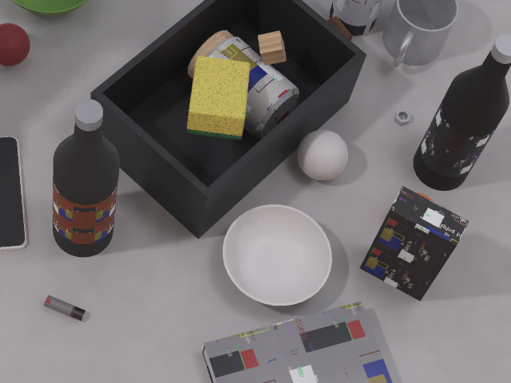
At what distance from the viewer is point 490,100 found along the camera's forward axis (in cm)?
159.9

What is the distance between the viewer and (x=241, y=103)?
163.5cm

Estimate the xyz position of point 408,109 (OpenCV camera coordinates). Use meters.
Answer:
(0.211, -0.113, 1.835)

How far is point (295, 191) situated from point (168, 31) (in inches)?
10.52

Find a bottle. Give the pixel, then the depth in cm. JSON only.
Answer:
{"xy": [465, 120], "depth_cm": 162.6}

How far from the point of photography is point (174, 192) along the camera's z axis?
5.444 feet

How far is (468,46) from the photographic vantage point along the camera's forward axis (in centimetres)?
189.6

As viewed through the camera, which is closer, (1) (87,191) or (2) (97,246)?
(1) (87,191)

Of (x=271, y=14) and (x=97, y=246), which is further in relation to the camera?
(x=271, y=14)

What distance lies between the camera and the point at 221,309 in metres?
1.665

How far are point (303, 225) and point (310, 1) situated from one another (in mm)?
367

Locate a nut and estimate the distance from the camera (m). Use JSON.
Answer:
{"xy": [404, 114], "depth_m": 1.825}

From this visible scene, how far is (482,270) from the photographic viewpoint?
1.739 metres

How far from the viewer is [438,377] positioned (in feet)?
5.457

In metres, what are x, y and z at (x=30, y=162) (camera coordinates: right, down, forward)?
(-0.290, -0.038, 1.720)

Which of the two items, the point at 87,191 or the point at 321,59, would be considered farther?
the point at 321,59

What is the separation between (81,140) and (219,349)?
12.87 inches

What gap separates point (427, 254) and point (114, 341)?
0.395 m

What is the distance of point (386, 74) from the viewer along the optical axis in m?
1.856
